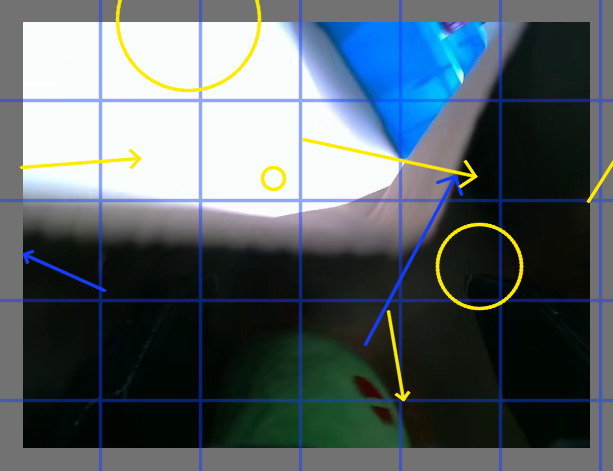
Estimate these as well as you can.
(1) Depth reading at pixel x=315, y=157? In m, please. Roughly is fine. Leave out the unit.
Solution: 0.25
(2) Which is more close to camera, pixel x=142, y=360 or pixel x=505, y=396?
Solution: pixel x=142, y=360
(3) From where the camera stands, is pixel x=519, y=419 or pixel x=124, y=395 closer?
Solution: pixel x=124, y=395
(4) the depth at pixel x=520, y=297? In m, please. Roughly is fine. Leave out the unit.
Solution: 0.08
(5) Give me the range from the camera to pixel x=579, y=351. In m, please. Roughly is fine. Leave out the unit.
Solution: 0.06
